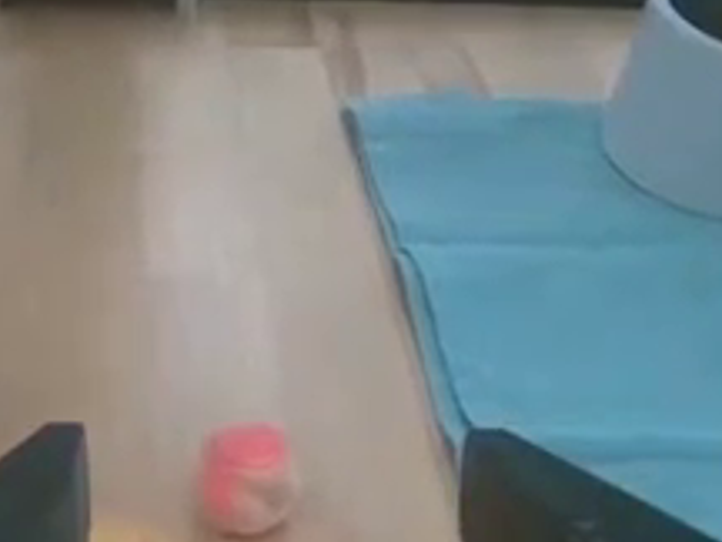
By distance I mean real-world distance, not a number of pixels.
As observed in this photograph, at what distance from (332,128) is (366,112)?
0.019 meters

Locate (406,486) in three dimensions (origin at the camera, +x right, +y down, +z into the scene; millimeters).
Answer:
(13, 69, 353)

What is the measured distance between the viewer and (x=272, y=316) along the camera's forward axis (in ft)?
1.336

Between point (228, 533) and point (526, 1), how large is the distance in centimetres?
42.0

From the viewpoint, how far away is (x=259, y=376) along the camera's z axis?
380 mm

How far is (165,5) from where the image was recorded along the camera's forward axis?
0.596m

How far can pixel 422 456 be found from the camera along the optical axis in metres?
0.365

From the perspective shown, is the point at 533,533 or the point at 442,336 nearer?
the point at 533,533

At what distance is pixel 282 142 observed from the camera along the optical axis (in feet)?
1.651

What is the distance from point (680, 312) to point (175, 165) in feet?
0.702

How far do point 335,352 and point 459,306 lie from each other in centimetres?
5.5

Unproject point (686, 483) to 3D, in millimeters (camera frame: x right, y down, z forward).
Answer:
(103, 69, 372)

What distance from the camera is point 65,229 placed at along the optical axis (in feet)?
1.406

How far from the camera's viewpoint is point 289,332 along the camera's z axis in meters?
0.402

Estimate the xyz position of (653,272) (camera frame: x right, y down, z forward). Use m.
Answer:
(0.113, 0.001, 0.459)

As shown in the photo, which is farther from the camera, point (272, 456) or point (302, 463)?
point (302, 463)

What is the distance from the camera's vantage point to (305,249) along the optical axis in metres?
0.442

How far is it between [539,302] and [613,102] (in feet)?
0.440

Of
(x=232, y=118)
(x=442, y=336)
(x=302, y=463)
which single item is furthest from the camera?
(x=232, y=118)

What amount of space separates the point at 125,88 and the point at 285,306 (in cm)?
17.1

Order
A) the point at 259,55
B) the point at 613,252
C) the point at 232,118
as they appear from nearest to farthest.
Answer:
the point at 613,252 → the point at 232,118 → the point at 259,55

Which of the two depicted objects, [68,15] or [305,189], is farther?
[68,15]

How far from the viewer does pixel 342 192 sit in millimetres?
478
